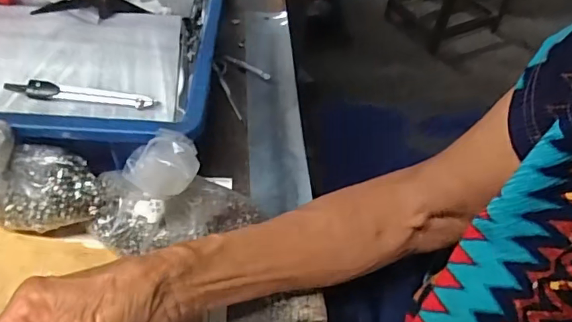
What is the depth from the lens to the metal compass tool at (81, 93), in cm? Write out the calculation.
Edge pixels: (4, 85), (158, 101)
Real span parallel to the image plane: about 12.0 cm
Span in pixels = sqrt((158 - 4)^2 + (101 - 85)^2) = 155 px
Focal length: about 480 px
Distance from the camera = focal length * real span / span in pixels = 480 * 12.0 / 155 = 37.2 cm
